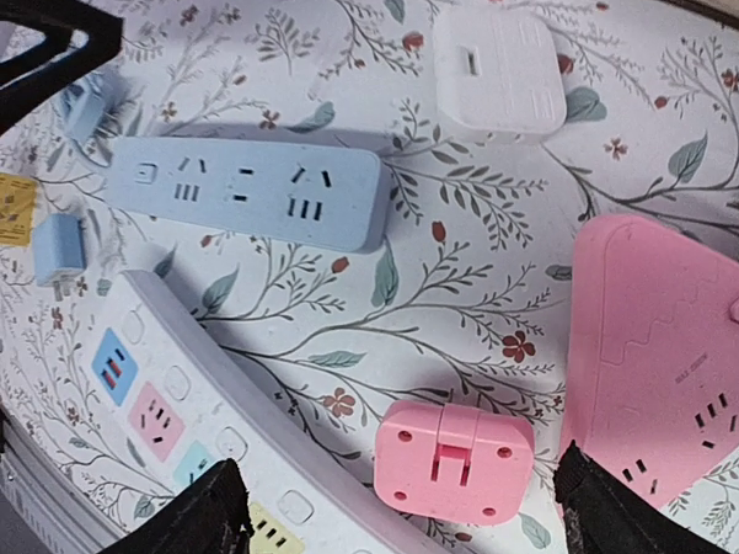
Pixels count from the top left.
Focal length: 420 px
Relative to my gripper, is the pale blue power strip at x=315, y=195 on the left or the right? Left.
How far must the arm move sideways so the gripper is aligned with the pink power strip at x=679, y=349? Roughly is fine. Right: 100 mm.
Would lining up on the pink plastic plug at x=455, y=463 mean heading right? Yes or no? Yes.
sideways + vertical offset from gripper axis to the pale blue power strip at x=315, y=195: Left: 35 mm, then up: 41 mm.
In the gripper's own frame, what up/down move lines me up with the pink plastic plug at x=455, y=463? Down: 49 mm.
